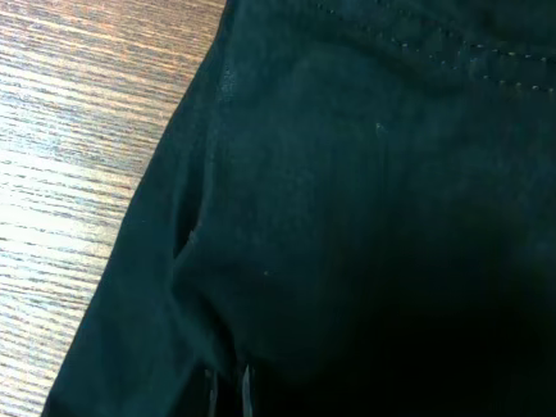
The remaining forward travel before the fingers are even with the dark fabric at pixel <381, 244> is 1.0 inches.
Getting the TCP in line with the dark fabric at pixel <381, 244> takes 1.5 inches to the right and 0.9 inches up.
